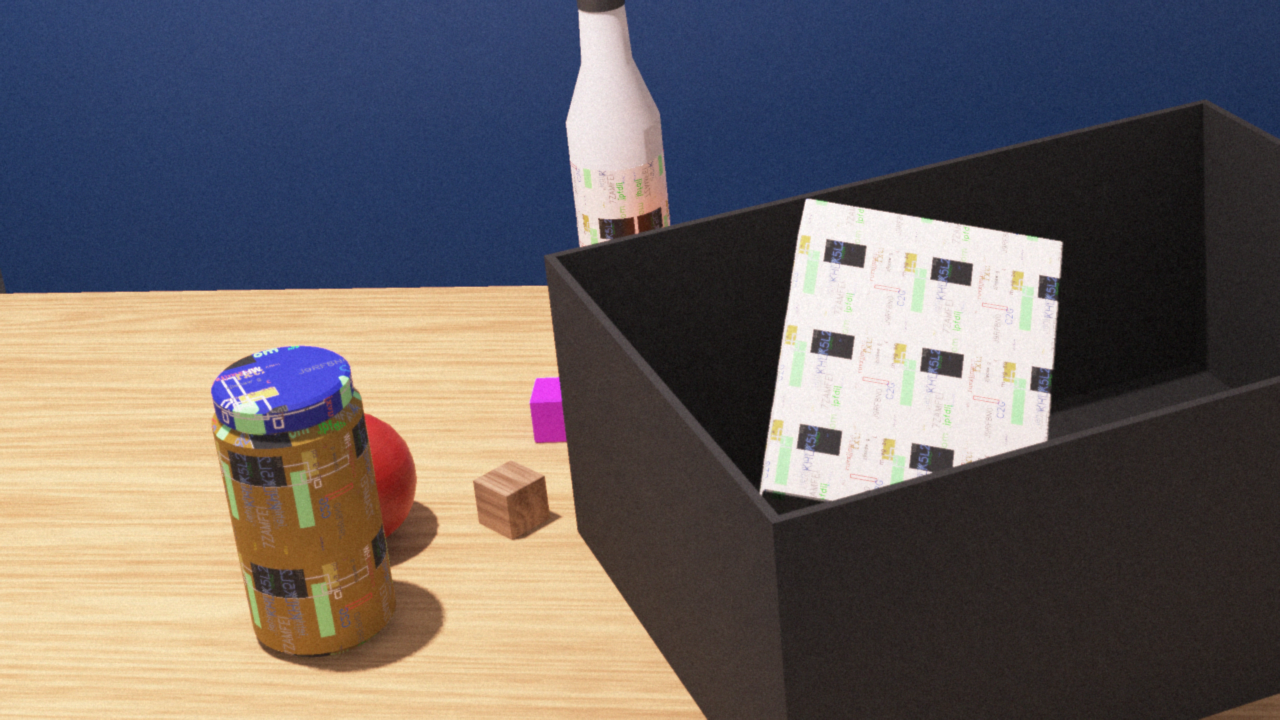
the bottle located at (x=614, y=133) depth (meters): 1.38
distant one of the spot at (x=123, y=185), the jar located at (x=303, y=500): spot at (x=123, y=185)
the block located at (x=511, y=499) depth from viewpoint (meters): 1.22
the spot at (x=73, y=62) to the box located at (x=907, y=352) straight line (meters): 0.94
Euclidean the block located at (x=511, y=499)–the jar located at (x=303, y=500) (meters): 0.16
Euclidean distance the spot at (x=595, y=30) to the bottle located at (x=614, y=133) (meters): 0.06
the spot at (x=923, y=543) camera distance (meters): 0.93
